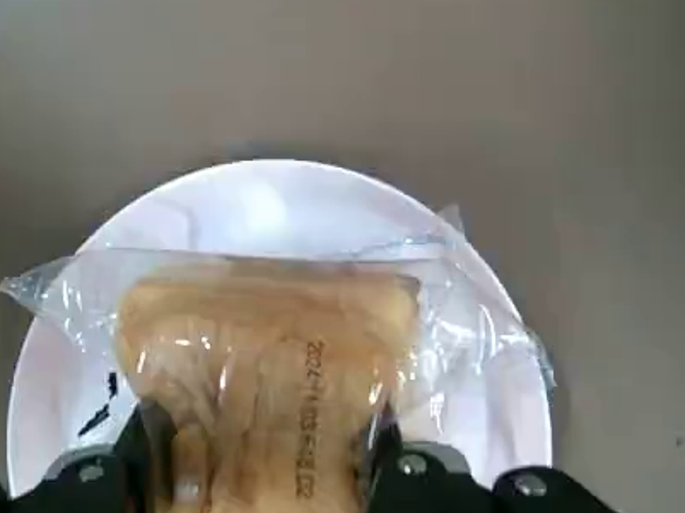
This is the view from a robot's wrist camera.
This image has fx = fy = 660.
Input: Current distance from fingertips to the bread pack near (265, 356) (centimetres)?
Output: Approximately 1.4 cm.
